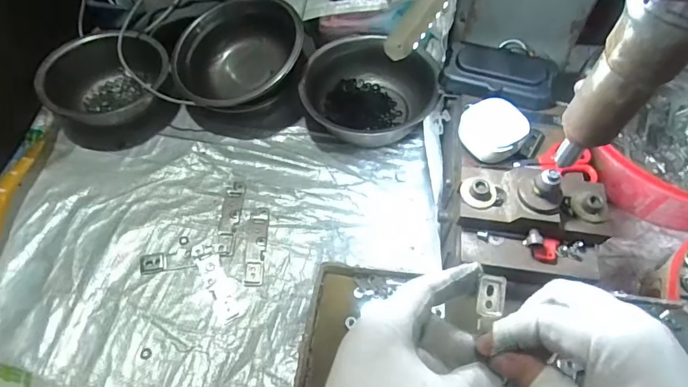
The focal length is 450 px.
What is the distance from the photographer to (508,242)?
363mm

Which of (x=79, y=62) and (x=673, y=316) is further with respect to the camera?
(x=79, y=62)

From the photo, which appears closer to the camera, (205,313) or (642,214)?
(205,313)

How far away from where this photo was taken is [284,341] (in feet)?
1.376

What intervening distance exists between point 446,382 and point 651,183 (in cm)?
36.4

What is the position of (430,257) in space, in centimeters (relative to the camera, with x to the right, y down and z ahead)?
(9.2, 6.8, 47.4)

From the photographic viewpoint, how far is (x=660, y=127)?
0.555 m

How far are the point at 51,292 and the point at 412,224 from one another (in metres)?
0.376

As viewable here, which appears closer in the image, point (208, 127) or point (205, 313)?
point (205, 313)

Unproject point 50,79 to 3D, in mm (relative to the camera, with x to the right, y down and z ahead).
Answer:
(-379, -147, 575)

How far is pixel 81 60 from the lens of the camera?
23.38 inches

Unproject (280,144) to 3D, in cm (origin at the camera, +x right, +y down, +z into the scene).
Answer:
(-7.8, -5.9, 54.4)

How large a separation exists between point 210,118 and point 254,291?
0.778ft

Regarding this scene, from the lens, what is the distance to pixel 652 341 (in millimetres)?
213

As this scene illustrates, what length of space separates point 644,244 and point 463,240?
0.255m

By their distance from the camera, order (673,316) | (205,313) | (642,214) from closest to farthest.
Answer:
(673,316), (205,313), (642,214)

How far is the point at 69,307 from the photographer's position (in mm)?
437

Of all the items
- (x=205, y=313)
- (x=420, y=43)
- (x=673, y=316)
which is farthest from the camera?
(x=420, y=43)

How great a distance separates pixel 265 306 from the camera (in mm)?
444

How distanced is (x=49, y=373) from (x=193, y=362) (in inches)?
4.97

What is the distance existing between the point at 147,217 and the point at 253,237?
120mm

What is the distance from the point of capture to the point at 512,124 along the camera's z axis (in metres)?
0.398

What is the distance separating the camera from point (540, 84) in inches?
16.72
